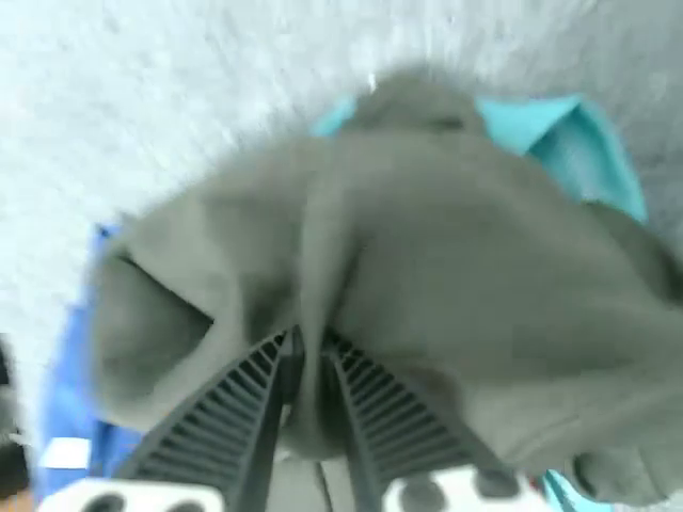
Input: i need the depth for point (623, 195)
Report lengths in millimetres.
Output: about 164 millimetres
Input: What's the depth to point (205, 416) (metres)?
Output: about 0.09 metres
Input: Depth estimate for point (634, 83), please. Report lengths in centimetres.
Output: about 16 centimetres
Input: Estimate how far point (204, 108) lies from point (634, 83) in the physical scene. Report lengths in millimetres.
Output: about 171 millimetres
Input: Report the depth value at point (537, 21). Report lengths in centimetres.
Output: about 16 centimetres
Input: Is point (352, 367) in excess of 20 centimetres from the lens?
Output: no
